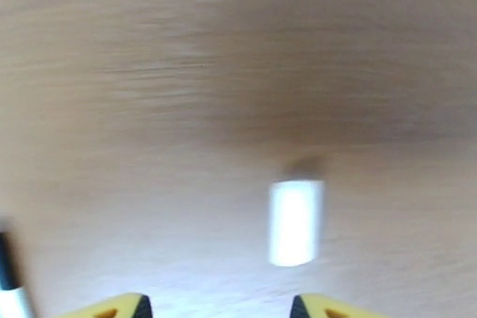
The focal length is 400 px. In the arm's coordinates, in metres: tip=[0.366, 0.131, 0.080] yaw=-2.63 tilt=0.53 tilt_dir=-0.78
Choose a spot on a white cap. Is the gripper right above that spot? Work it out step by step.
White cap: pixel (295, 223)
Where the gripper would land: (265, 225)
Gap right in the picture ≈ 0.013 m
Gap up in the picture ≈ 0.004 m
Picture right, in the arm's axes = (cos(yaw), sin(yaw)) = (cos(-2.63), sin(-2.63)) = (-0.872, -0.490)
Picture up, in the arm's axes = (-sin(yaw), cos(yaw)) = (0.490, -0.872)
Move = gap right × picture right + gap up × picture up = 0.013 × (-0.872, -0.490) + 0.004 × (0.490, -0.872) = (-0.009, -0.010) m
Target = tip + move = (0.366, 0.131) + (-0.009, -0.010) = (0.357, 0.121) m
Length of the move = √((-0.009)² + (-0.010)²) = 0.013 m
Lined up (within 0.02 m)? 0.013 < 0.02, so yes
